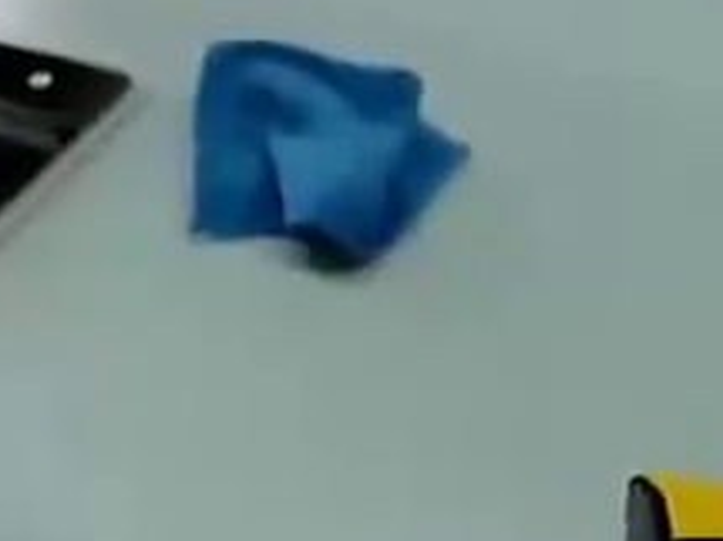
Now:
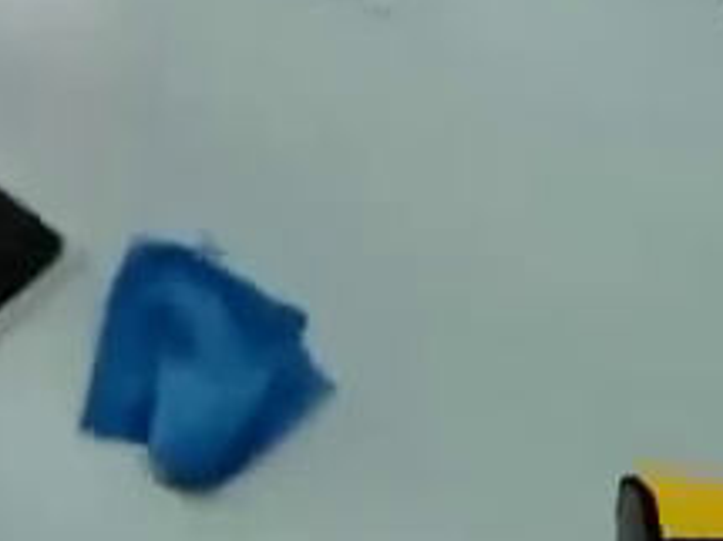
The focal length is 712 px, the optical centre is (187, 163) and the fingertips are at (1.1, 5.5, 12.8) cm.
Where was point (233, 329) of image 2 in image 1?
[344, 103]
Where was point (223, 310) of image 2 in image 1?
[328, 89]
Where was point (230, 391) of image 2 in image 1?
[361, 150]
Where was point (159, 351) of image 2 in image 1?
[269, 131]
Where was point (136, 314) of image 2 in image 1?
[232, 103]
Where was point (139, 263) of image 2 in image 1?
[223, 60]
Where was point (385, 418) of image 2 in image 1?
[519, 188]
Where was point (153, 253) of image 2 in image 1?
[237, 49]
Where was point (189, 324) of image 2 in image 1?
[296, 102]
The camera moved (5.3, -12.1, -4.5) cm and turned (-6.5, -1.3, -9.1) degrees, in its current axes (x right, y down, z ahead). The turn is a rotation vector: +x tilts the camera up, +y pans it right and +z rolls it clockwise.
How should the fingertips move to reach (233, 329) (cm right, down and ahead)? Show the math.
In image 1: (344, 103)
Lens distortion: small
With the camera's turn undone = (344, 103) rotated by (6.5, 1.3, 9.1) degrees = (378, 48)
Shift in y = 48 − 329 = -281 px
Pixels from centre = 48 − 163 = -115 px
Depth = (focal length × move down − pixels from centre × move ahead) ÷ shift = (712 × (-12.1) − (-115) × (-4.5)) ÷ (-281) = (-8615.2 − 517.5) ÷ (-281) = -9132.7 ÷ (-281) = 32.5 cm
Right of the camera ≈ 2.1 cm
Down from the camera ≈ 7.8 cm
From the fingertips = (right, down, depth) − fingertips = (2.1, 7.8, 32.5) − (1.1, 5.5, 12.8) = (1.0, 2.3, 19.7) cm
Would the fingertips close on that exact spot? no
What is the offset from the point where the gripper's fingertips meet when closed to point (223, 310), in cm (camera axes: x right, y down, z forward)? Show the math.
In image 1: (328, 89)
Lens distortion: small
With the camera's turn undone = (328, 89) rotated by (6.5, 1.3, 9.1) degrees = (364, 31)
Shift in y = 31 − 310 = -279 px
Pixels from centre = 31 − 163 = -132 px
Depth = (focal length × move down − pixels from centre × move ahead) ÷ shift = (712 × (-12.1) − (-132) × (-4.5)) ÷ (-279) = (-8615.2 − 594) ÷ (-279) = -9209.2 ÷ (-279) = 33.0 cm
Right of the camera ≈ 1.7 cm
Down from the camera ≈ 7.0 cm
From the fingertips = (right, down, depth) − fingertips = (1.7, 7.0, 33.0) − (1.1, 5.5, 12.8) = (0.6, 1.5, 20.2) cm
Would the fingertips close on that exact spot? no
